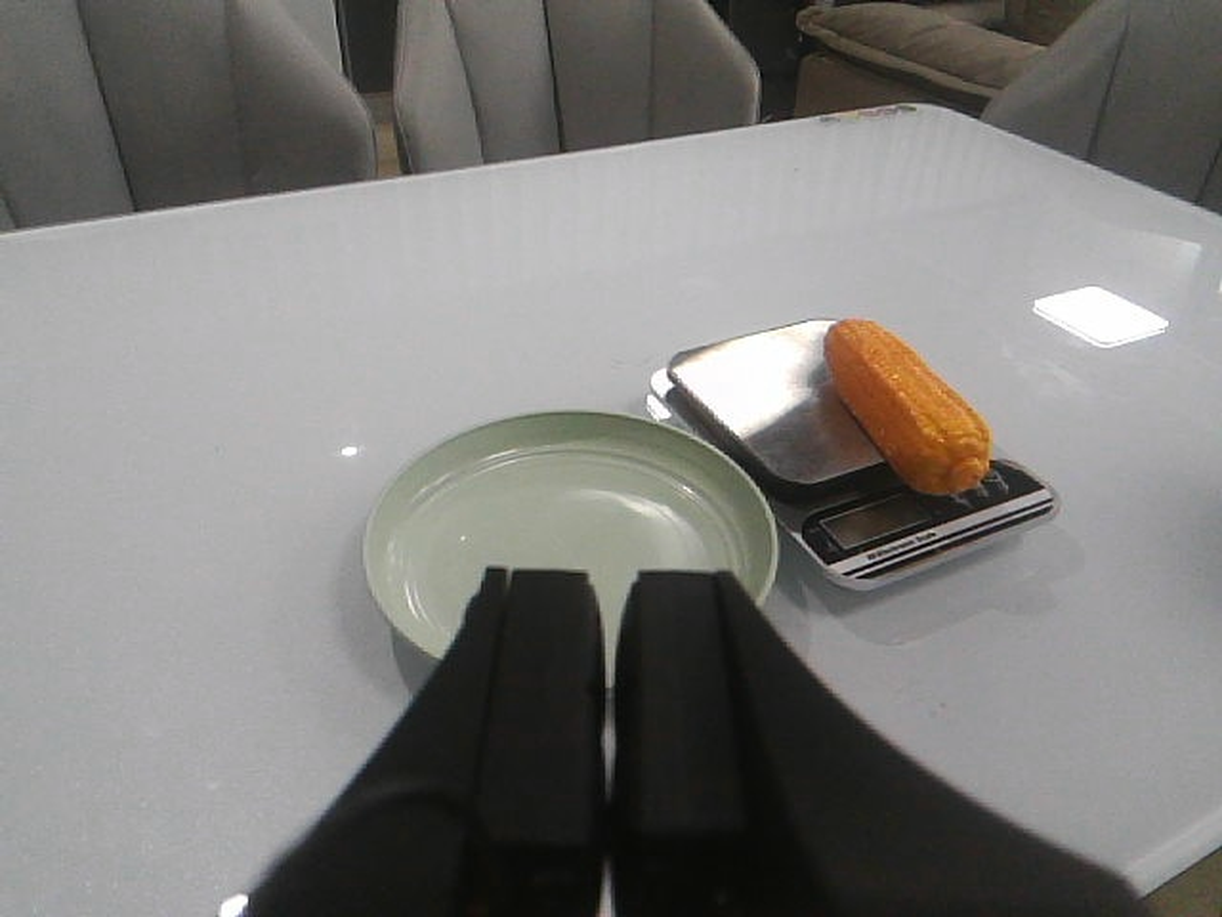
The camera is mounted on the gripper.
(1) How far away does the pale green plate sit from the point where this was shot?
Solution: 50.5 centimetres
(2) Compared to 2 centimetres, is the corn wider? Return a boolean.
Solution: true
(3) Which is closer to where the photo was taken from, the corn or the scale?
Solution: the corn
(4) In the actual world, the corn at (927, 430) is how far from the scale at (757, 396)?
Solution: 10.9 centimetres
